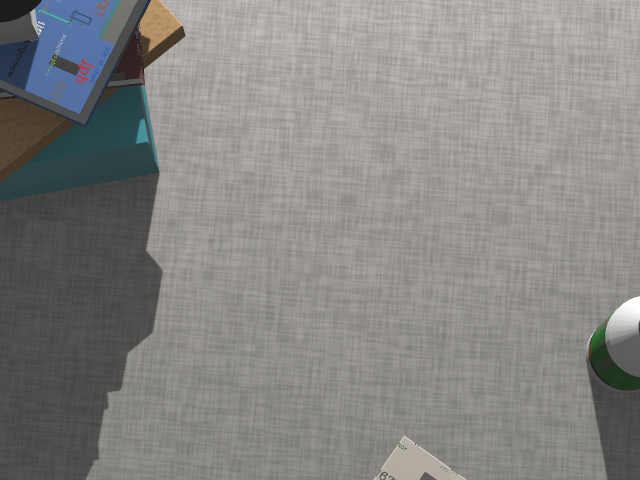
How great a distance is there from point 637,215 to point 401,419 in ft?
0.87

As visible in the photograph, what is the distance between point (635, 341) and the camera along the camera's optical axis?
3.769 ft

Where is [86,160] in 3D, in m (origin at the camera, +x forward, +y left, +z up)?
(1.238, 0.189, 0.064)

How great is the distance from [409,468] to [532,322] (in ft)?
0.58

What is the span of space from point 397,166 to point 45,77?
32.0 centimetres

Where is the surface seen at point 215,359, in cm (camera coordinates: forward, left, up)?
(127.4, 8.7, -9.9)

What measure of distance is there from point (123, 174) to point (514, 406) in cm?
38.0

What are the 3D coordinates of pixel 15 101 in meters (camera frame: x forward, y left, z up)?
(1.204, 0.239, 0.109)

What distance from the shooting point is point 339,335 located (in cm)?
127.9

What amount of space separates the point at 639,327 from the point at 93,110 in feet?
1.46

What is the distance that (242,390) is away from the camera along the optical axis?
4.161 feet

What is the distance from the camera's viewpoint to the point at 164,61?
1333 millimetres

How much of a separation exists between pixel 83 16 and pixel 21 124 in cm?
10.2

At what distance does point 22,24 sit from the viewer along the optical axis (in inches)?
44.48

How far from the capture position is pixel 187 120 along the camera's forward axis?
1.32 metres

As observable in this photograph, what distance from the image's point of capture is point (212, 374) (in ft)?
4.17

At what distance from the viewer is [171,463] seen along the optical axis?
1255 mm

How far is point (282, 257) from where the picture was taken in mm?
1294

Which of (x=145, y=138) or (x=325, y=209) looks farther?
(x=325, y=209)
